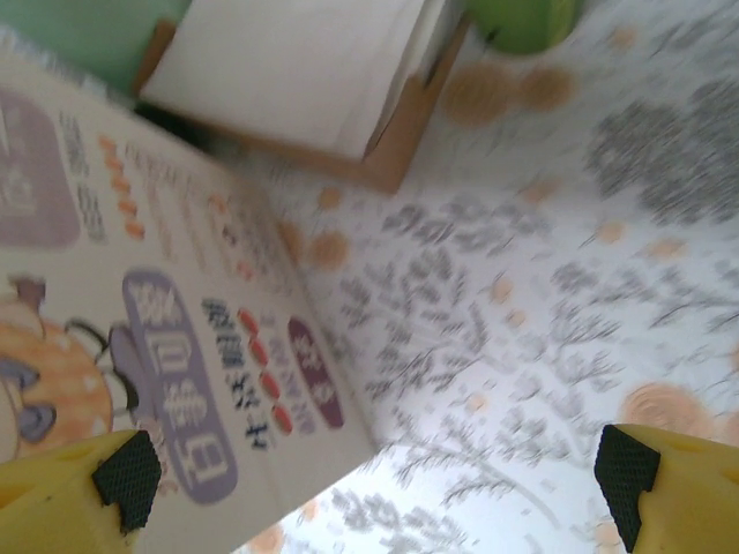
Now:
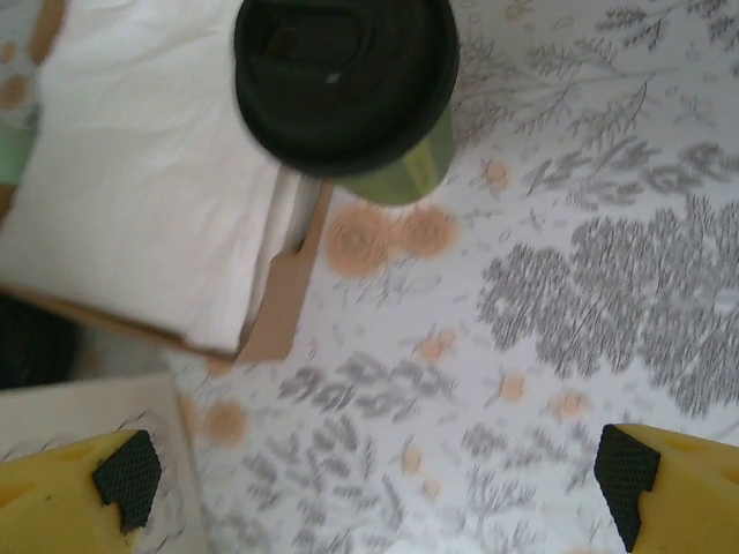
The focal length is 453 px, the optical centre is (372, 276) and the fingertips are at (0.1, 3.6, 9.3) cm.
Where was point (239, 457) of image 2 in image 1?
[337, 280]
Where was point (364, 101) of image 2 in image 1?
out of view
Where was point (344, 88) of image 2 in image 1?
out of view
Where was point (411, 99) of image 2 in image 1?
out of view
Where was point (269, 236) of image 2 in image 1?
[409, 54]
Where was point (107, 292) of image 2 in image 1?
[247, 112]
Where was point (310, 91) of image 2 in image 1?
out of view
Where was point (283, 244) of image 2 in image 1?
[419, 65]
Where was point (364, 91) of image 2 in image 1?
out of view
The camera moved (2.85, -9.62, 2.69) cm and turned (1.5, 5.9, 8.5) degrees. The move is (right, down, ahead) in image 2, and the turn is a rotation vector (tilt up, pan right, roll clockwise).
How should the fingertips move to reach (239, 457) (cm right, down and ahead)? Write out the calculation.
Same point in image 1: (337, 280)
Lens distortion: small
Without the rotation = (337, 280) rotated by (-1.5, -5.9, -8.5) degrees = (292, 301)
Disparity in y = 301 − 457 = -156 px
Pixels from centre = 301 − 276 = 25 px
Depth = (focal length × move down − pixels from centre × move ahead) ÷ disparity = (453 × (-9.62) − 25 × 2.69) ÷ (-156) = (-4357.86 − 67.25) ÷ (-156) = -4425.11 ÷ (-156) = 28.4 cm
Right of the camera ≈ -8.4 cm
Down from the camera ≈ 11.5 cm
Offset = (right, down, depth) − fingertips = (-8.4, 11.5, 28.4) − (0.1, 3.6, 9.3) = (-8.5, 7.9, 19.1) cm
Between the fingers? no
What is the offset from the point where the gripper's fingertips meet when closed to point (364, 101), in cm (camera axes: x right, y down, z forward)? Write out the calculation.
Same point in image 1: out of view, so can't triangulate
Estimated depth ≈ 14.9 cm
Right of the camera = (x − centre x) × depth ÷ focal length = (364 − 372) × 14.9 ÷ 453 = -0.3 cm
Down from the camera = (y − centre y) × depth ÷ focal length = (101 − 276) × 14.9 ÷ 453 = -5.8 cm
Offset = (right, down, depth) − fingertips = (-0.3, -5.8, 14.9) − (0.1, 3.6, 9.3) = (-0.4, -9.4, 5.6) cm
Between the fingers? no
